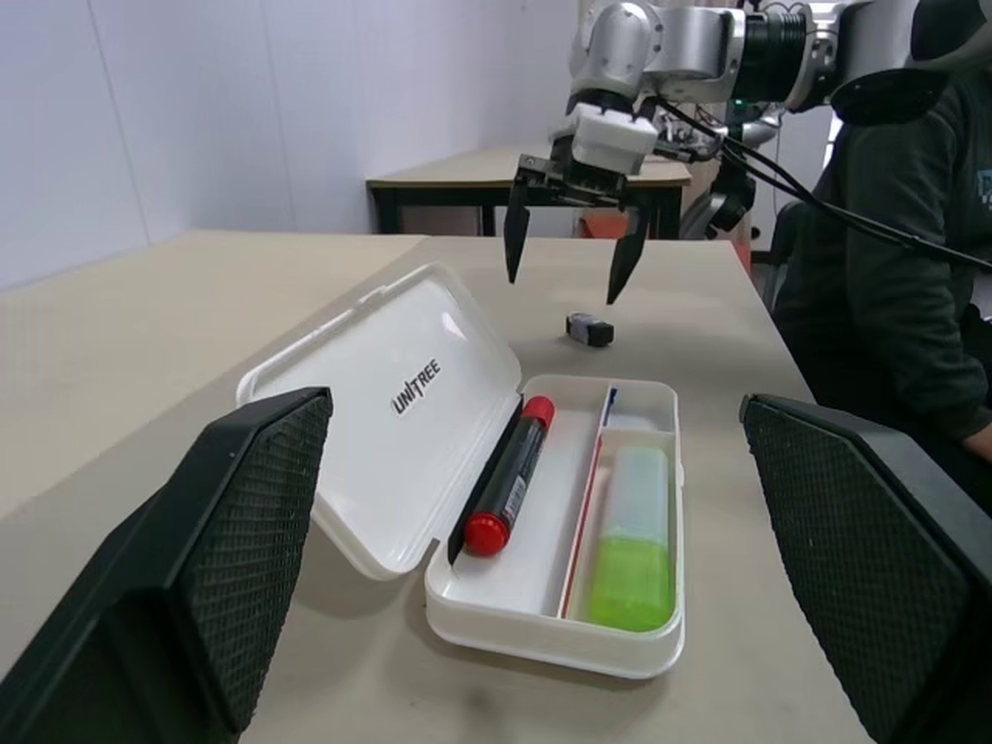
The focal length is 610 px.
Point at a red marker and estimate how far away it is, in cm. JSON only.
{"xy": [490, 523], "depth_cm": 24.3}
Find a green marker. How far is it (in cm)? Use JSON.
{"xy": [631, 588], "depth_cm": 20.8}
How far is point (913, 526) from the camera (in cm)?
6.2
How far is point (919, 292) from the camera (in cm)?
78.4
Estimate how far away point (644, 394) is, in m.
0.363
